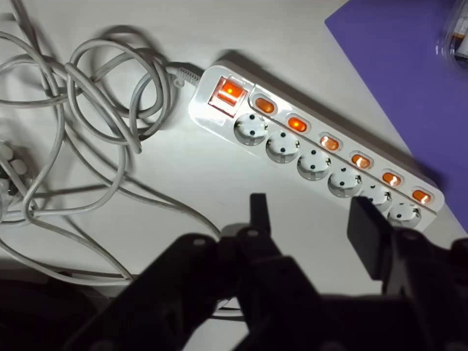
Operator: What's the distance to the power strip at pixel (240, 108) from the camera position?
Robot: 15.5 in.
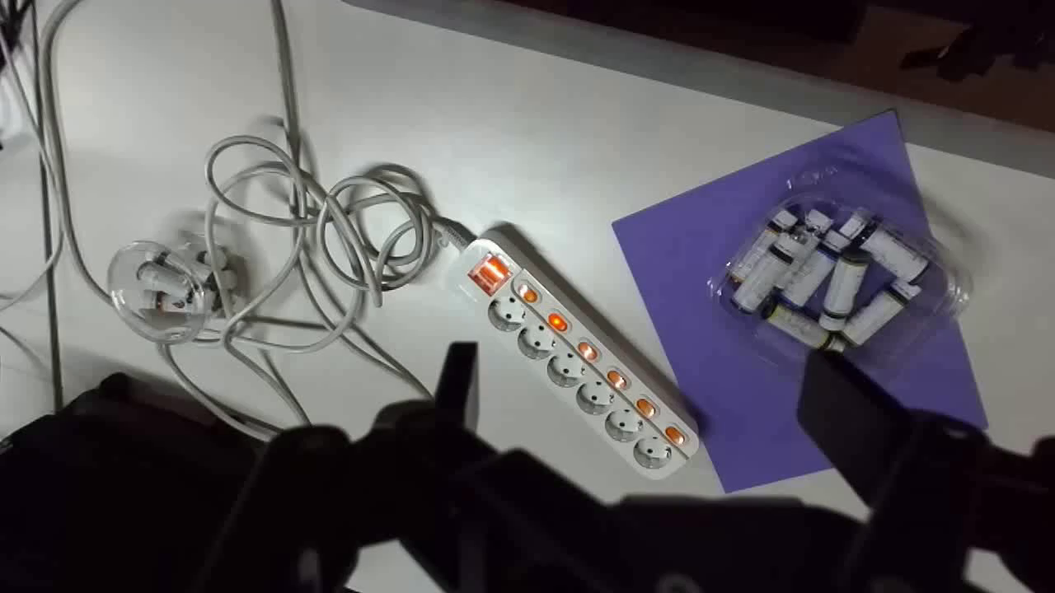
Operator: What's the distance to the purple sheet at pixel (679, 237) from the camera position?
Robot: 23.2 in.
